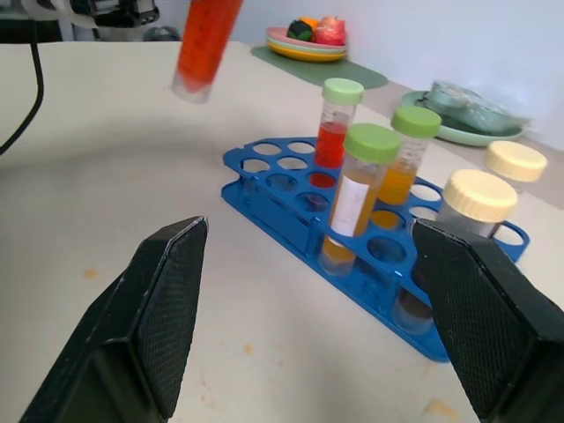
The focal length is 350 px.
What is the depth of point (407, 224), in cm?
27.9
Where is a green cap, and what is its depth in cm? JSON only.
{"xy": [373, 143], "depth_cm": 21.6}
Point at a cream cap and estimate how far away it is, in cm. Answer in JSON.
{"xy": [480, 196], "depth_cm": 18.1}
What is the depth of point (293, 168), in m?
0.391
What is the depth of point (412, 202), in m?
0.307
